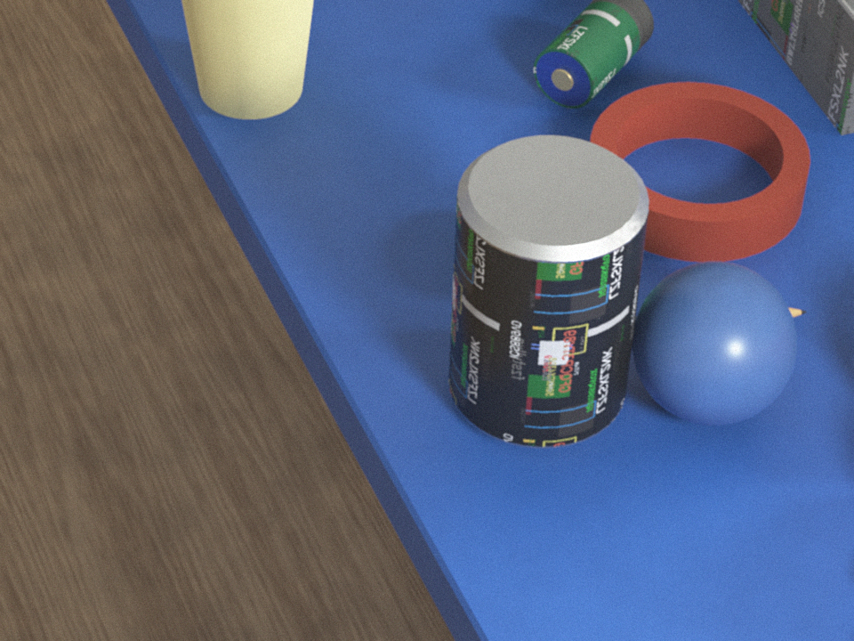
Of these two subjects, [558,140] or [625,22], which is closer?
[558,140]

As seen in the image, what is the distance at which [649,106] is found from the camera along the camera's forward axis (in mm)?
1041

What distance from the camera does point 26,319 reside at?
1.936 metres

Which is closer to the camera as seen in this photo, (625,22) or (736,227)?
(736,227)

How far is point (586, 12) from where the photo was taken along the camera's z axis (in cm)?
108.1

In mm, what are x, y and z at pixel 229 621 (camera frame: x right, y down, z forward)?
(-150, 229, 1702)

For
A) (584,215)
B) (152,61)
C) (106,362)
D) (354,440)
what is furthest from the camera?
(106,362)

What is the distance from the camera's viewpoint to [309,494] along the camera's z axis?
1.798 m

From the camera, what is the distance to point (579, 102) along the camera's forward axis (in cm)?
106.8

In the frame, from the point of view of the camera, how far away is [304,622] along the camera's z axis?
5.588 ft

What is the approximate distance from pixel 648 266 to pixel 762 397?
0.121 metres

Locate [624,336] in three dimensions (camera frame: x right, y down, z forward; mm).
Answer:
(78, 6, 887)

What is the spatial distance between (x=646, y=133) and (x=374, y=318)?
6.89 inches

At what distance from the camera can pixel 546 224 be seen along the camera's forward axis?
846 millimetres

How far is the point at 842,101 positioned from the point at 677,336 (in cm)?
22.5

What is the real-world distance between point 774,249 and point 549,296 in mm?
192

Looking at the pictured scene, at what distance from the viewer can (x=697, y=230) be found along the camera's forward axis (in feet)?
3.231
